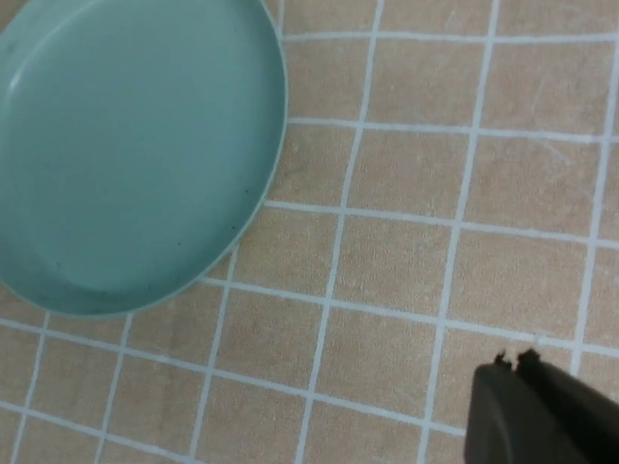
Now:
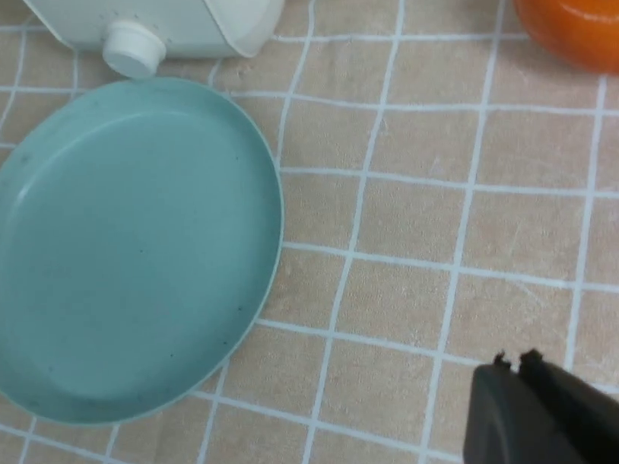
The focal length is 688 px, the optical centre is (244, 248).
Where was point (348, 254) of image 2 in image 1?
[358, 125]
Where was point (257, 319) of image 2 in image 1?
[264, 201]
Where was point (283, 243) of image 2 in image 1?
[288, 120]
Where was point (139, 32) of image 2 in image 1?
out of view
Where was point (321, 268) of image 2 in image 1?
[330, 142]
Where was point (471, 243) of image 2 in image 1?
[490, 103]
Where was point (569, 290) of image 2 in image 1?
[596, 145]
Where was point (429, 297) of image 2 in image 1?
[446, 163]
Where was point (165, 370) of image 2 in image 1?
[173, 258]
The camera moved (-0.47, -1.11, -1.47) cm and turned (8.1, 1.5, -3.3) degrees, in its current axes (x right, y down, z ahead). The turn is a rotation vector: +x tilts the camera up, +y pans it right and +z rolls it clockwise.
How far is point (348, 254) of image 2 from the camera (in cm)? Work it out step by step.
Match in image 1: (358, 125)
Lens distortion: small
Without the rotation = (358, 125) rotated by (-8.1, -1.5, 3.3) degrees = (342, 230)
Parallax in y = 230 - 254 = -24 px
Pixels from centre = 230 - 248 = -18 px
Depth = (focal length * move down - pixels from centre * move ahead) / parallax = (688 * (-1.11) - (-18) * (-1.47)) / (-24) = (-763.68 - 26.46) / (-24) = -790.14 / (-24) = 32.9 cm
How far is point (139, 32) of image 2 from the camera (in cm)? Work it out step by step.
Match in image 1: out of view, so can't triangulate
Depth by eye ≈ 34.8 cm
